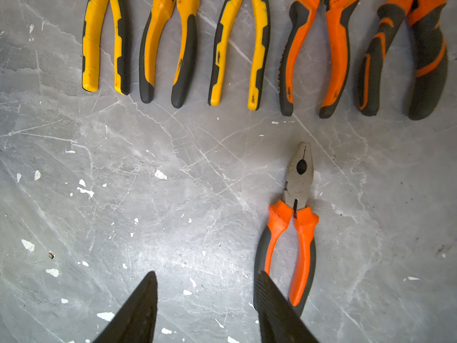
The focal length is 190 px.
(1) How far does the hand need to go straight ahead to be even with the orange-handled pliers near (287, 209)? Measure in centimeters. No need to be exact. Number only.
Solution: 9
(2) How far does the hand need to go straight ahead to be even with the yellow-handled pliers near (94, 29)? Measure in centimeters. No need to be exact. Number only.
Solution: 19
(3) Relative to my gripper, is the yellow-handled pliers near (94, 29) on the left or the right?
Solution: left
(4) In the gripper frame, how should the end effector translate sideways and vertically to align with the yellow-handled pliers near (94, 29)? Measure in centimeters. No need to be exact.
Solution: left 12, up 12
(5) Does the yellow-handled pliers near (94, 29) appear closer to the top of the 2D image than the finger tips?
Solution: yes
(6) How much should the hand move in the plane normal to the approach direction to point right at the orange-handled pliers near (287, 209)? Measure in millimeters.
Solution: right 78, down 21
